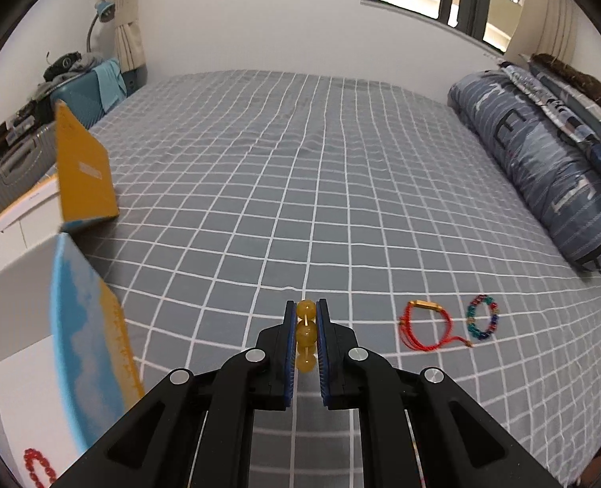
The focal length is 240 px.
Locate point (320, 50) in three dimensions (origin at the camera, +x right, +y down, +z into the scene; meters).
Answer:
(0.076, -0.783, 0.755)

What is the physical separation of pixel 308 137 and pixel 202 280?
0.42 m

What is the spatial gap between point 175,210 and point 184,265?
11.5 cm

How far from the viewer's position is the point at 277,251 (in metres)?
0.29

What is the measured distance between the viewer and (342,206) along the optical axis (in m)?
0.37

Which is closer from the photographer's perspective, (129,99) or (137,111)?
(137,111)

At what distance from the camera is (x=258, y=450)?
0.14 m

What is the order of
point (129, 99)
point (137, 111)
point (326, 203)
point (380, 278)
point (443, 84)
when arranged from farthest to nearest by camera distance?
1. point (443, 84)
2. point (129, 99)
3. point (137, 111)
4. point (326, 203)
5. point (380, 278)

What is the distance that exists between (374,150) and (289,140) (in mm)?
201

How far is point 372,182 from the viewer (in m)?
0.43

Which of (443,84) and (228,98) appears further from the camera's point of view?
(443,84)

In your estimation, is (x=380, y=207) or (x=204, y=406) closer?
(x=204, y=406)

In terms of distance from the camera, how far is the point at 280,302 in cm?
24.6

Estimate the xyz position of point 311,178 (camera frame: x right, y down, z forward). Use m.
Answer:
(0.019, -0.115, 0.417)

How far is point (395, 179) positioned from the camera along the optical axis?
45.4 centimetres

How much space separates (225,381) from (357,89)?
0.98 m

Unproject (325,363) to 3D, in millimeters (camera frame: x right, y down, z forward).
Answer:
(8, 40, 75)

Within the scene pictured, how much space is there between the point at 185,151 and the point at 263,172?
8.27 inches

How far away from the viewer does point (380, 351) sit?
21.3 cm

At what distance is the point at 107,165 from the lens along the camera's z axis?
0.29 m

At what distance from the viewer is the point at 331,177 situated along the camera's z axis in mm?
424

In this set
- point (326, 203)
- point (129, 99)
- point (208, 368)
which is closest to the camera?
point (208, 368)

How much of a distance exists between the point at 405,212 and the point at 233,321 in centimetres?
31.3
